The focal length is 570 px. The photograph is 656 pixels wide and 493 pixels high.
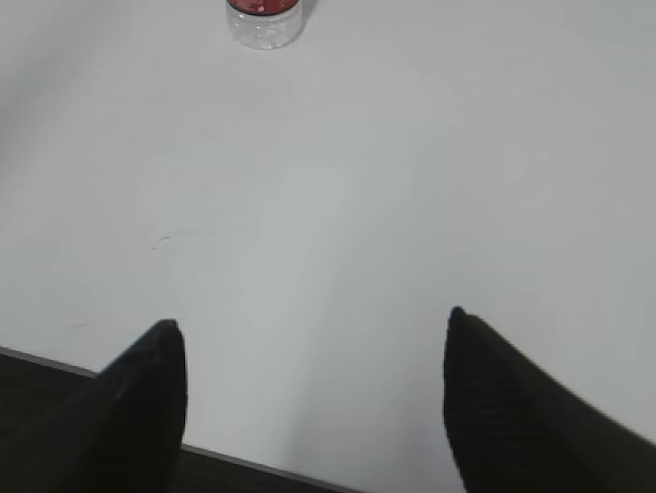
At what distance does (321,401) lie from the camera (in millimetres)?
314

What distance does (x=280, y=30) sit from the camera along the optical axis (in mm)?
460

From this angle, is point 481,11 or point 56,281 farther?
point 481,11

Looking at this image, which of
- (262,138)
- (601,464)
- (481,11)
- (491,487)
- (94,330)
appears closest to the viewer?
(601,464)

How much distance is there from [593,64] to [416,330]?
0.957ft

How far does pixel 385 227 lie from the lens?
378 millimetres

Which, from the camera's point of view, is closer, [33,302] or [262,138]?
[33,302]

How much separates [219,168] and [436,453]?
233 millimetres

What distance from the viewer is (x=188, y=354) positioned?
32.5cm

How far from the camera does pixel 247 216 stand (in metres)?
0.38

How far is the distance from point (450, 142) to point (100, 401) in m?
0.37

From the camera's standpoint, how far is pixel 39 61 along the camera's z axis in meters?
0.46

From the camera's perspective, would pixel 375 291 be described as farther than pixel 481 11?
No

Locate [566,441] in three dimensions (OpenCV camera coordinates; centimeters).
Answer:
(3.1, 2.5, 7.6)

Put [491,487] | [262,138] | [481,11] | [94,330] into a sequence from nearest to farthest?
[491,487] < [94,330] < [262,138] < [481,11]

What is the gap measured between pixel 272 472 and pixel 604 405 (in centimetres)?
18.2

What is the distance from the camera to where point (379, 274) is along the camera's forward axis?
14.11 inches

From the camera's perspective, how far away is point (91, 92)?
437 millimetres

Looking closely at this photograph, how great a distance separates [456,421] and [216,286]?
0.25 meters

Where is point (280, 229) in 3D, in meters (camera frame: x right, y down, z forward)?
(-0.031, -0.012, 0.375)

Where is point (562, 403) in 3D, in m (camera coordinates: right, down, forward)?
(0.034, 0.023, 0.085)

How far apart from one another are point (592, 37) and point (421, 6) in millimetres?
148

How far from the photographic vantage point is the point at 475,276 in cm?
35.9
